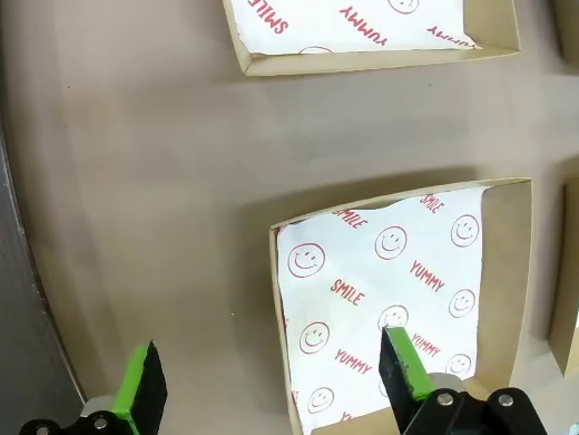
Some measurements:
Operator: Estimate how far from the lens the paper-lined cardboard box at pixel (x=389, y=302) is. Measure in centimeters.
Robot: 21 cm
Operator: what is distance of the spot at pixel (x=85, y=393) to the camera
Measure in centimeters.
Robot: 19 cm
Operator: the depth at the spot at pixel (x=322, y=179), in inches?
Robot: 7 in
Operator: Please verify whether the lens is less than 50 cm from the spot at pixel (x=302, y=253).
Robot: Yes
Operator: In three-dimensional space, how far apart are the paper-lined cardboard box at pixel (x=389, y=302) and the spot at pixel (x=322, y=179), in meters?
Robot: 0.08 m
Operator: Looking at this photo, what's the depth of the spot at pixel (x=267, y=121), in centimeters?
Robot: 17 cm
